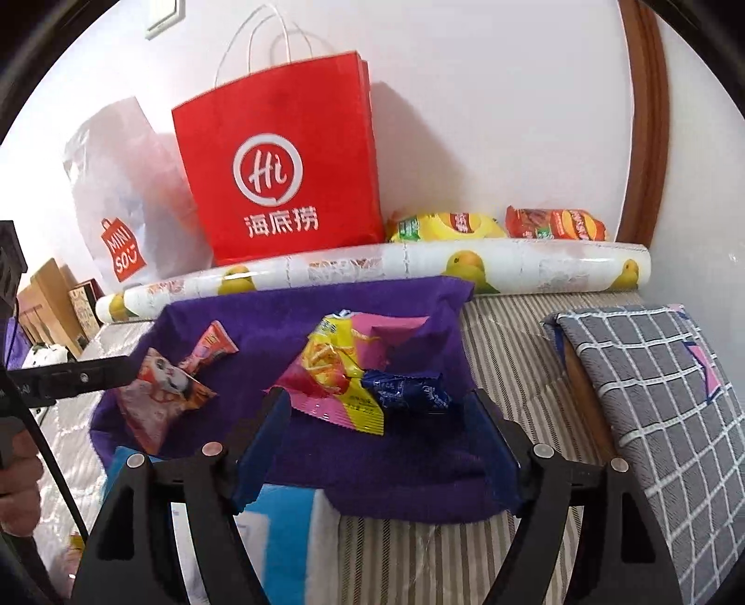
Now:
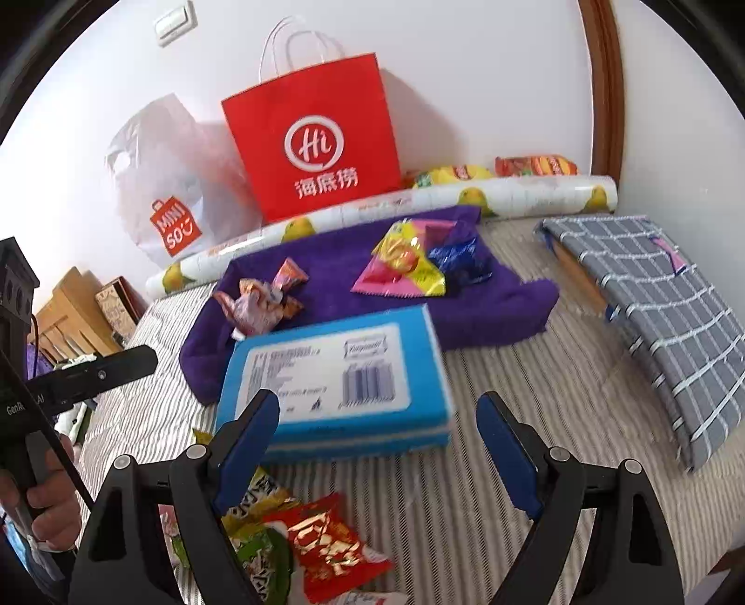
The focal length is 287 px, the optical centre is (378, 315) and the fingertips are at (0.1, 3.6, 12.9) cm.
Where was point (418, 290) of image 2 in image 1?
[348, 420]
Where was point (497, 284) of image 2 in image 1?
[454, 442]
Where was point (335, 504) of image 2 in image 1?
out of view
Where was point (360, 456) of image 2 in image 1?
out of view
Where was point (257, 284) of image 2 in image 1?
[154, 367]
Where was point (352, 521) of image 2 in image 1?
out of view
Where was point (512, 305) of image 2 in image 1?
[460, 493]
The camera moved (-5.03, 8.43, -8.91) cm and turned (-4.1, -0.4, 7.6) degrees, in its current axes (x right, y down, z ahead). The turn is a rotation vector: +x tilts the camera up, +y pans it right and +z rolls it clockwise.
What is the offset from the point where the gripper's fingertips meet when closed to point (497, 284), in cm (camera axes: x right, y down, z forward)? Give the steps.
Match in image 1: (454, 442)
Lens distortion: small
With the camera's turn undone = (454, 442) rotated by (4.1, 0.4, -7.6) degrees = (468, 408)
Parallax in y = 408 - 284 = 124 px
Pixels from centre = 408 - 315 = 93 px
Depth = (focal length * move down - pixels from centre * move ahead) / parallax = (287 * 8.43 - 93 * (-8.91)) / 124 = (2419.41 - (-828.63)) / 124 = 3248.04 / 124 = 26.2 cm
Right of the camera ~ 11.7 cm
Down from the camera ~ -3.1 cm
From the fingertips = (right, down, depth) - fingertips = (11.7, -3.1, 26.2) - (0.1, 3.6, 12.9) = (11.6, -6.7, 13.3) cm
Would closing now pinch that exact spot? no
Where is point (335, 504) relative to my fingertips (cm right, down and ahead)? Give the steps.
Match in image 1: out of view, so can't triangulate
Depth ~ 15.8 cm
Right of the camera ~ -2.8 cm
Down from the camera ~ 12.4 cm
From the fingertips = (right, down, depth) - fingertips = (-2.8, 12.4, 15.8) - (0.1, 3.6, 12.9) = (-2.9, 8.8, 2.9) cm
Would closing now pinch that exact spot? no
